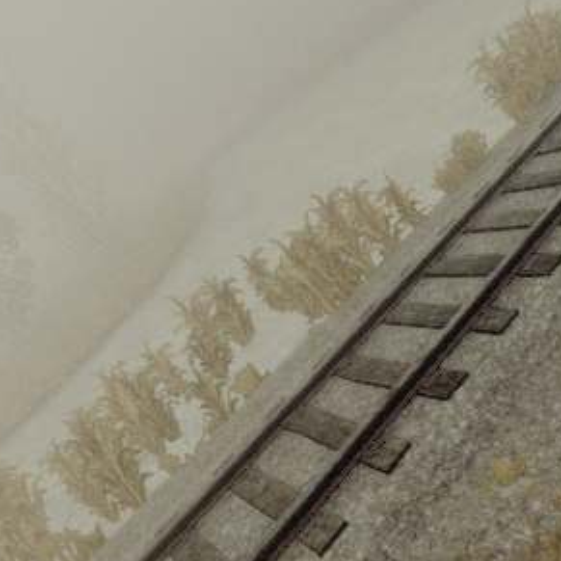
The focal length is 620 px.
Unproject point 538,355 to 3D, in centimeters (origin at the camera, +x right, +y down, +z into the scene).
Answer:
(253, 72, 654)

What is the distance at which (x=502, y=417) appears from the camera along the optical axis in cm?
619

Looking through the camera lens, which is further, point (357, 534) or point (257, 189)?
point (257, 189)

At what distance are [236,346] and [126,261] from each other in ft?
56.1

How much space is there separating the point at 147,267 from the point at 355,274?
50.6 ft

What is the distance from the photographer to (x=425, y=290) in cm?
876

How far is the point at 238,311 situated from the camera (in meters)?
13.1

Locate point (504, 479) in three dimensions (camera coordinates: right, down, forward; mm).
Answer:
(1834, 1636, 5537)

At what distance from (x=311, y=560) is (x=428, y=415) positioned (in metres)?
1.84

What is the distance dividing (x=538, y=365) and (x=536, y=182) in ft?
12.5

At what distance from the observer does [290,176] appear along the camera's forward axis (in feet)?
82.1

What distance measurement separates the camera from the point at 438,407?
6591 mm

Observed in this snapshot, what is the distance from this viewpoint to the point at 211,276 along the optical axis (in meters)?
19.6

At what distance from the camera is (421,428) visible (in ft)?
21.3

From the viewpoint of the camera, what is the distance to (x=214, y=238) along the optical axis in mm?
23716

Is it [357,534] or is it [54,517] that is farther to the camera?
[54,517]

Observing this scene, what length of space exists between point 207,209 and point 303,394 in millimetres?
22908

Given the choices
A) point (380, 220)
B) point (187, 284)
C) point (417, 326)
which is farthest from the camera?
point (187, 284)

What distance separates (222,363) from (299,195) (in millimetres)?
10472

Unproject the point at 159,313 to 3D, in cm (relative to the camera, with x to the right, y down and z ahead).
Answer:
(-398, 100, 1969)

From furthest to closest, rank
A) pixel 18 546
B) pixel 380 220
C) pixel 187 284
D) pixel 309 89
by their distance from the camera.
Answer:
pixel 309 89 → pixel 187 284 → pixel 380 220 → pixel 18 546

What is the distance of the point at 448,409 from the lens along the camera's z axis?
21.3 feet

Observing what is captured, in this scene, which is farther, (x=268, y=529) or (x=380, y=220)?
(x=380, y=220)
